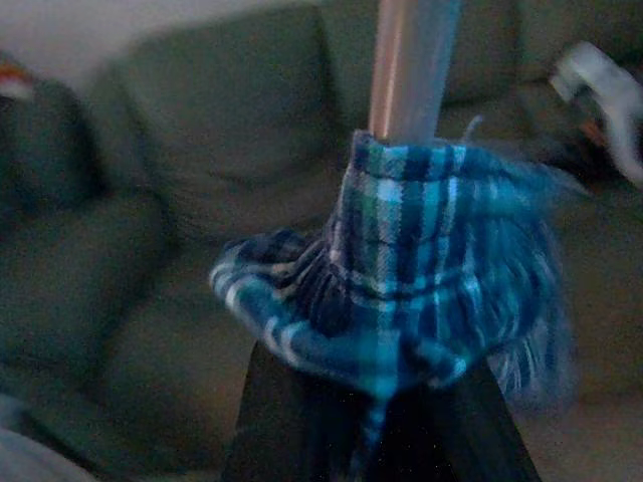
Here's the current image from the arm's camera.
Question: Report the point-to-point distance between point (255, 306) and point (427, 242). In cm, please.
Answer: 3.0

Question: Could you tell me how far apart point (349, 377) and point (516, 47) really are (cm)?
Answer: 106.6

Question: Camera distance of point (350, 448) (cm)?
Answer: 6.3

